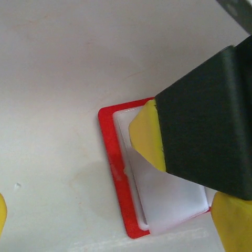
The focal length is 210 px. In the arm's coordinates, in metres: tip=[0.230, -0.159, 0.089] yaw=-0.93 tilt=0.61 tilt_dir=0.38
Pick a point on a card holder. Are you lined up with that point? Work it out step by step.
Card holder: pixel (115, 157)
Where the gripper would land if it went straight down: (91, 181)
Offset right in the image ≈ 0.019 m
Offset up in the image ≈ 0.019 m
Image right, in the arm's axes = (cos(yaw), sin(yaw)) = (cos(-0.93), sin(-0.93)) = (0.598, -0.802)
Image up, in the arm's axes = (-sin(yaw), cos(yaw)) = (0.802, 0.598)
Move = offset right × image right + offset up × image up = 0.019 × (0.598, -0.802) + 0.019 × (0.802, 0.598) = (0.027, -0.004) m
Target = tip + move = (0.230, -0.159) + (0.027, -0.004) = (0.257, -0.163) m
Length of the move = √(0.027² + (-0.004)²) = 0.027 m
Lined up (within 0.02 m)? 0.027 ≥ 0.02, so no
